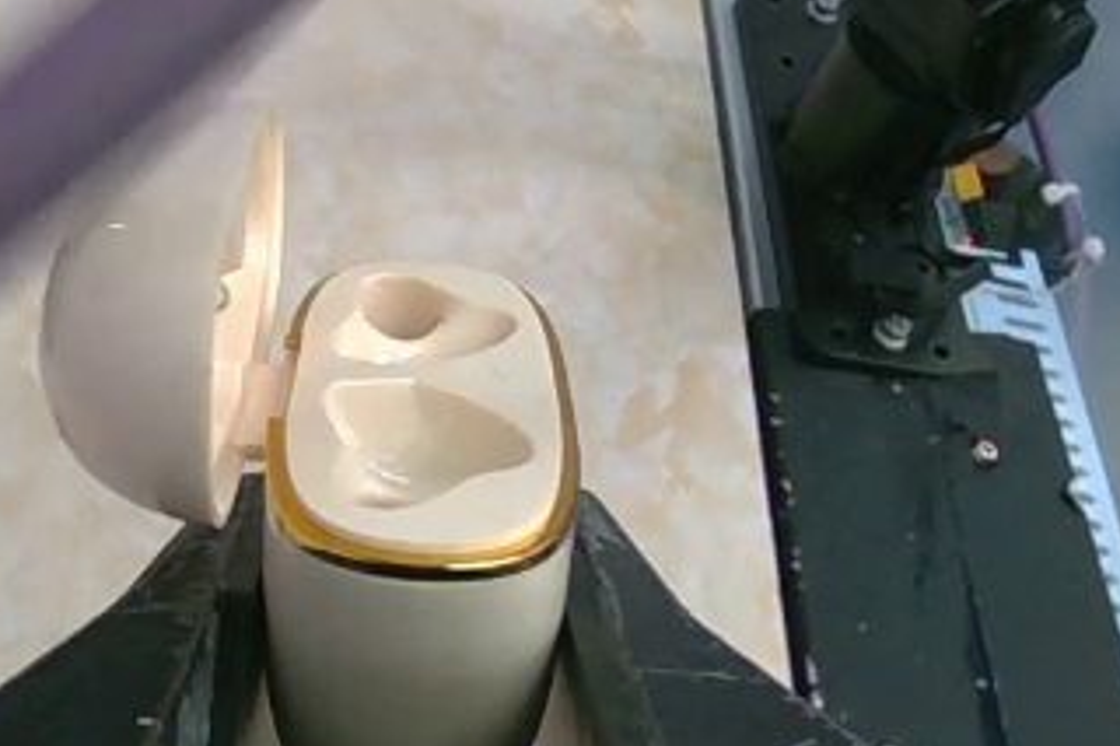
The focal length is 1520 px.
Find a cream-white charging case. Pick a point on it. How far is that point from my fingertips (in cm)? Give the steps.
Where the fingertips would meet: at (406, 529), depth ≈ 14.9 cm
Cream-white charging case: at (397, 411), depth ≈ 10.8 cm
Forward = object depth − fingertip depth = 10.8 − 14.9 = -4.1 cm
Right of the fingertips ≈ -0.1 cm
Down from the fingertips ≈ -1.4 cm
Distance = √(forward² + right² + down²) = √((-4.1)² + (-0.1)² + (-1.4)²) = 4.3 cm
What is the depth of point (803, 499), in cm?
49.8
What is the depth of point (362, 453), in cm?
10.6
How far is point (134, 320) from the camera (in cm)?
10.4
